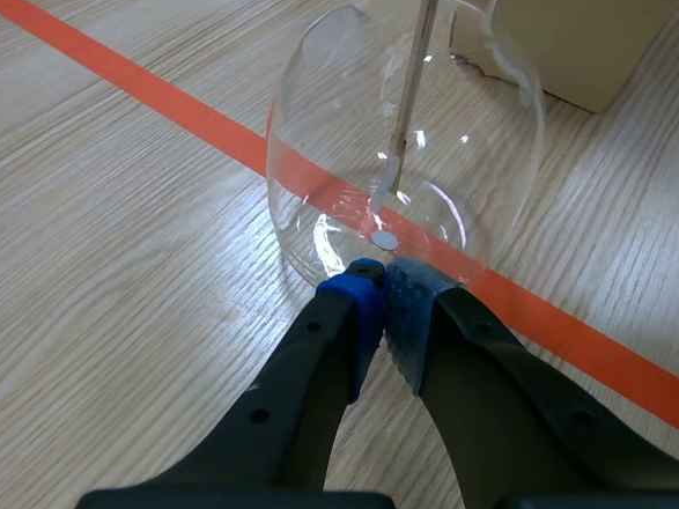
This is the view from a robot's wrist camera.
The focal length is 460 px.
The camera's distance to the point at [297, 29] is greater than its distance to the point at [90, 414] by 0.13 meters.
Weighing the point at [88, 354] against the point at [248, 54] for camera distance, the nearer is the point at [88, 354].
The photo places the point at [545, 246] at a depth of 0.20 meters.
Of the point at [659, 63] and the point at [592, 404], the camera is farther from the point at [659, 63].
